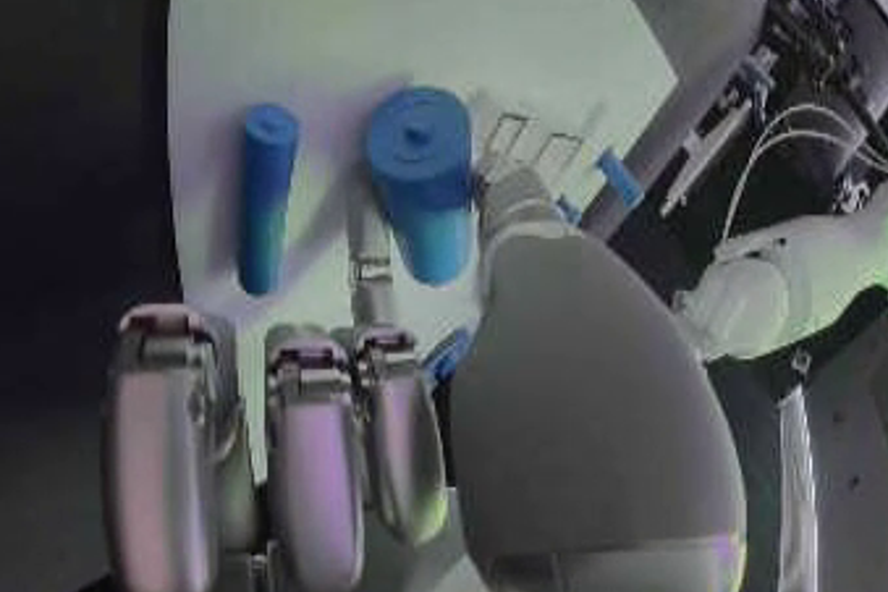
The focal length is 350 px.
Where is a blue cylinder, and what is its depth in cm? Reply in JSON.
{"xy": [271, 132], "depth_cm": 7.6}
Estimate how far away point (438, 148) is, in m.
0.11
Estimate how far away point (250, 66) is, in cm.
7.3
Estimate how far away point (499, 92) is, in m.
0.14
